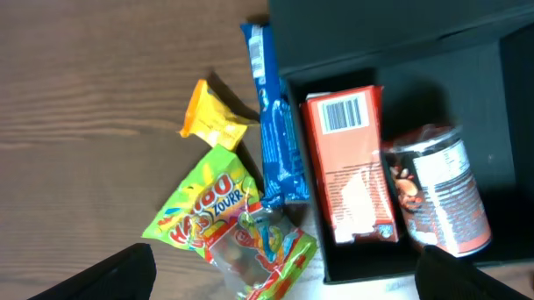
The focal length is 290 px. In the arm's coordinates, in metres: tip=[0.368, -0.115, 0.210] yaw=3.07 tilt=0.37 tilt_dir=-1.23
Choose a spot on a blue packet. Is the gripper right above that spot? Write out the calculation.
Blue packet: at (283, 167)
Where the gripper would land: (308, 179)
Offset right in the picture ≈ -0.026 m
Offset up in the picture ≈ 0.002 m
Picture right, in the arm's axes = (cos(yaw), sin(yaw)) = (cos(3.07), sin(3.07)) = (-0.997, 0.072)
Picture up, in the arm's axes = (-sin(yaw), cos(yaw)) = (-0.072, -0.997)
Move = offset right × picture right + offset up × picture up = -0.026 × (-0.997, 0.072) + 0.002 × (-0.072, -0.997) = (0.026, -0.004) m
Goal = tip + move = (0.368, -0.115) + (0.026, -0.004) = (0.394, -0.119) m
Distance to move = √(0.026² + (-0.004)²) = 0.026 m
Lined up (within 0.02 m)? 0.026 ≥ 0.02, so no
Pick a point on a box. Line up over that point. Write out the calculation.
Box: at (465, 66)
Where the gripper would land: (308, 179)
Offset right in the picture ≈ 0.143 m
Offset up in the picture ≈ 0.100 m
Picture right, in the arm's axes = (cos(yaw), sin(yaw)) = (cos(3.07), sin(3.07)) = (-0.997, 0.072)
Picture up, in the arm's axes = (-sin(yaw), cos(yaw)) = (-0.072, -0.997)
Move = offset right × picture right + offset up × picture up = 0.143 × (-0.997, 0.072) + 0.100 × (-0.072, -0.997) = (-0.150, -0.089) m
Goal = tip + move = (0.368, -0.115) + (-0.150, -0.089) = (0.218, -0.204) m
Distance to move = √((-0.150)² + (-0.089)²) = 0.174 m
Lined up to begin with (within 0.02 m)? 0.174 ≥ 0.02, so no
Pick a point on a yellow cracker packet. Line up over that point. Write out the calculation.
Yellow cracker packet: at (213, 123)
Where the gripper would land: (308, 179)
Offset right in the picture ≈ -0.097 m
Offset up in the picture ≈ 0.045 m
Picture right, in the arm's axes = (cos(yaw), sin(yaw)) = (cos(3.07), sin(3.07)) = (-0.997, 0.072)
Picture up, in the arm's axes = (-sin(yaw), cos(yaw)) = (-0.072, -0.997)
Move = offset right × picture right + offset up × picture up = -0.097 × (-0.997, 0.072) + 0.045 × (-0.072, -0.997) = (0.093, -0.052) m
Goal = tip + move = (0.368, -0.115) + (0.093, -0.052) = (0.461, -0.167) m
Distance to move = √(0.093² + (-0.052)²) = 0.107 m
Lined up to begin with (within 0.02 m)? 0.107 ≥ 0.02, so no
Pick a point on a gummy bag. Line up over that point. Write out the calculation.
Gummy bag: at (217, 192)
Where the gripper would land: (308, 179)
Offset right in the picture ≈ -0.099 m
Offset up in the picture ≈ -0.028 m
Picture right, in the arm's axes = (cos(yaw), sin(yaw)) = (cos(3.07), sin(3.07)) = (-0.997, 0.072)
Picture up, in the arm's axes = (-sin(yaw), cos(yaw)) = (-0.072, -0.997)
Move = offset right × picture right + offset up × picture up = -0.099 × (-0.997, 0.072) + (-0.028) × (-0.072, -0.997) = (0.101, 0.021) m
Goal = tip + move = (0.368, -0.115) + (0.101, 0.021) = (0.469, -0.094) m
Distance to move = √(0.101² + 0.021²) = 0.103 m
Lined up to begin with (within 0.02 m)? 0.103 ≥ 0.02, so no
